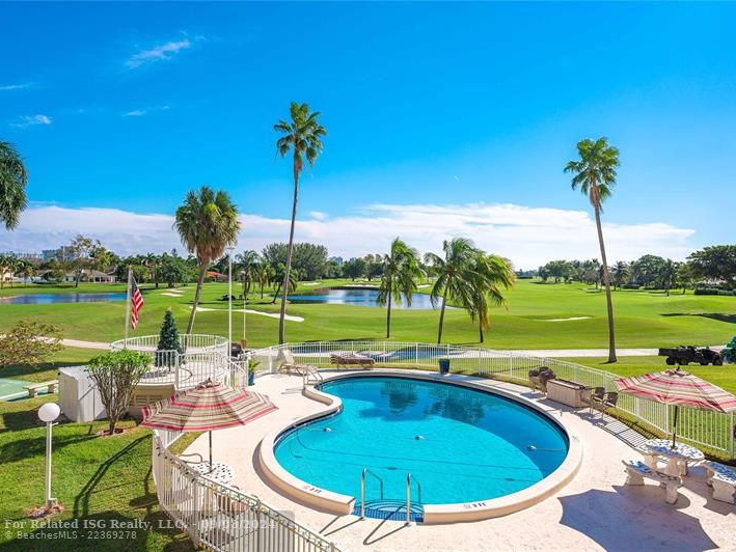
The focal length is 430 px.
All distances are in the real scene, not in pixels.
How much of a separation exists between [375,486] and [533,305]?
5994 centimetres

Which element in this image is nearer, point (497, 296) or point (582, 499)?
point (582, 499)

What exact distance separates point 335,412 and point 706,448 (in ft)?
35.9

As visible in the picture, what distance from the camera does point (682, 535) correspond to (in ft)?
24.8

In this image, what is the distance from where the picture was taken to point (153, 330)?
35355 millimetres

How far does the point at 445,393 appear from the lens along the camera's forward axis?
62.3ft

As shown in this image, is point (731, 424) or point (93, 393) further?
point (93, 393)

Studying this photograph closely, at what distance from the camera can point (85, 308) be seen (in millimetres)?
40392

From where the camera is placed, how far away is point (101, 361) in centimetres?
1185

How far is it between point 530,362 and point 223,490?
1873cm

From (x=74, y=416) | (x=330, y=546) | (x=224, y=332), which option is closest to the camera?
(x=330, y=546)

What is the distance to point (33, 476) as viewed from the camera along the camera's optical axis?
9.21 meters

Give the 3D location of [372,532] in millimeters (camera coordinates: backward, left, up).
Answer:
(-7546, -71, -4510)

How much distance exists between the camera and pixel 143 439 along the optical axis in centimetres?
1164

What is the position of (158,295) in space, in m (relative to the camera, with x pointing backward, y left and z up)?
(-68.18, 33.45, -3.10)

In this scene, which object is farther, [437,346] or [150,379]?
[437,346]

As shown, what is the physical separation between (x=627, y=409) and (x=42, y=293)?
90168mm

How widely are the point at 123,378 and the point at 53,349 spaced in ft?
10.1

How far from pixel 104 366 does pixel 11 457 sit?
272 cm

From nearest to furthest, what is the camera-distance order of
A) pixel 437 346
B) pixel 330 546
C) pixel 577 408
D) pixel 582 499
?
pixel 330 546 → pixel 582 499 → pixel 577 408 → pixel 437 346

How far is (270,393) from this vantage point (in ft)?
56.5

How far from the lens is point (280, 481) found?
30.2 feet

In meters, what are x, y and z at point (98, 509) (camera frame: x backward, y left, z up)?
(-7.95, 5.03, -4.36)
